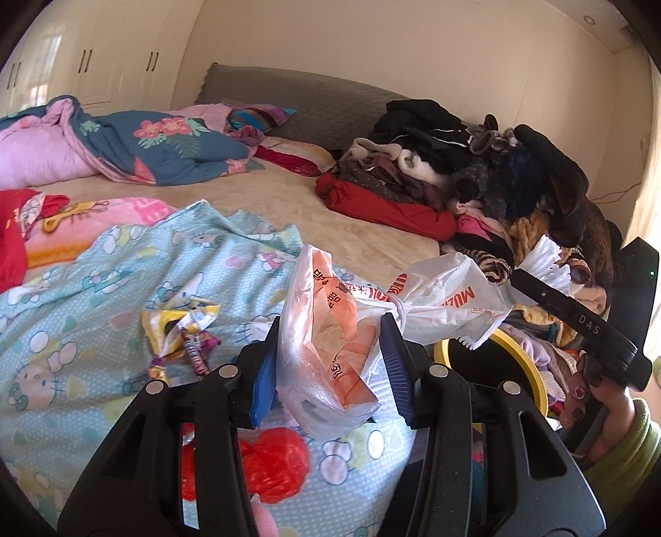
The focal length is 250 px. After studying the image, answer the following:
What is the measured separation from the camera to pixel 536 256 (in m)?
0.17

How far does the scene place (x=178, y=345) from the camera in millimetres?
241

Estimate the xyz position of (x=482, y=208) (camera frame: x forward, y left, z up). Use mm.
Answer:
(824, -576, 205)

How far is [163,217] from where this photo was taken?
0.46 meters

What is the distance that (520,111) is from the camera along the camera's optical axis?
1107 millimetres

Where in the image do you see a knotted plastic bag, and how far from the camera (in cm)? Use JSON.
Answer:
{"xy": [331, 351], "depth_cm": 11.3}

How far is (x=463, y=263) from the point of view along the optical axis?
0.16 meters

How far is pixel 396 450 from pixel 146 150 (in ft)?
3.13

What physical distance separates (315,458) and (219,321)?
0.21 metres

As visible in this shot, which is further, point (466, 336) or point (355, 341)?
point (466, 336)

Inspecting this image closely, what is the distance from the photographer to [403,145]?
3.146ft

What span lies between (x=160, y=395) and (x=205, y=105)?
156.1cm

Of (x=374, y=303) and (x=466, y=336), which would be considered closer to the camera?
(x=374, y=303)

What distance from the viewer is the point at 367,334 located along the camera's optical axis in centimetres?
11.9

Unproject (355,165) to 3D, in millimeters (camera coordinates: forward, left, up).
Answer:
(887, -94, 361)

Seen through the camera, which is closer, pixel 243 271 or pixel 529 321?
pixel 243 271

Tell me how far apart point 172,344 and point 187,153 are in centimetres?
71.3

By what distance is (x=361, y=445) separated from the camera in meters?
0.22
